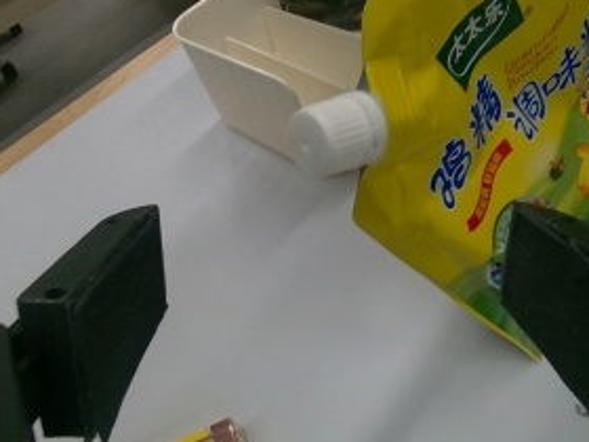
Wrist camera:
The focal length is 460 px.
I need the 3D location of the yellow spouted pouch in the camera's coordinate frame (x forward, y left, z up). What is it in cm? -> (16.8, -8.5, 4.7)
